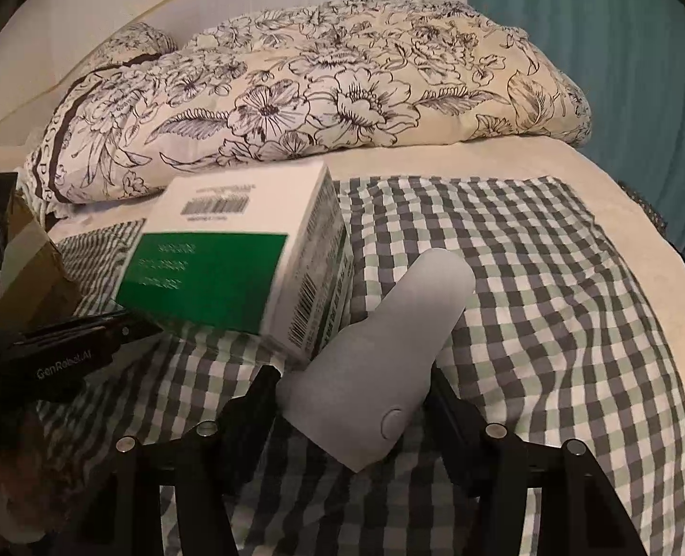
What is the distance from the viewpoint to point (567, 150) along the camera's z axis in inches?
13.02

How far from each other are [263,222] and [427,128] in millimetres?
314

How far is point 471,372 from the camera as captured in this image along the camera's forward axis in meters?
0.13

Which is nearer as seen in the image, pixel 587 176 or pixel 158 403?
pixel 158 403

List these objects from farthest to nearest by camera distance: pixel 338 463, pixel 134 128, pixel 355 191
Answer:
pixel 134 128 → pixel 355 191 → pixel 338 463

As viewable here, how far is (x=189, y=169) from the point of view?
1.141 feet

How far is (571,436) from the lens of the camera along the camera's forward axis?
0.308 ft

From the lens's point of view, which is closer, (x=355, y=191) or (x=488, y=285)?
(x=488, y=285)

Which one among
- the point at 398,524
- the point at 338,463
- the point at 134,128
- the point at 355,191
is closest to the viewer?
the point at 398,524

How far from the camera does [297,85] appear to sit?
311 millimetres

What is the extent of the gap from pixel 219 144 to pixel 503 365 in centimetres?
37.8

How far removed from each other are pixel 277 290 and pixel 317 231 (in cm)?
3.2

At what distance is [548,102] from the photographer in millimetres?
304

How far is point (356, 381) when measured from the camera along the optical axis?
9.0cm

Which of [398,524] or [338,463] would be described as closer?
[398,524]

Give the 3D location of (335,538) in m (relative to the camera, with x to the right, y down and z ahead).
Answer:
(-0.004, 0.106, 0.086)

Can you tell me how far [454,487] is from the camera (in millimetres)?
94

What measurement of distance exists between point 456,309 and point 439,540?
0.10 meters

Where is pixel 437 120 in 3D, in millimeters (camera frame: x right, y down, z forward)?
(118, -202, 323)

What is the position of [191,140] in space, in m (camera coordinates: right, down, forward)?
(-0.200, -0.185, 0.324)

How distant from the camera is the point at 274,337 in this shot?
8.9cm

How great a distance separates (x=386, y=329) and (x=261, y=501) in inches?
3.88

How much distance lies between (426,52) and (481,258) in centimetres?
33.1
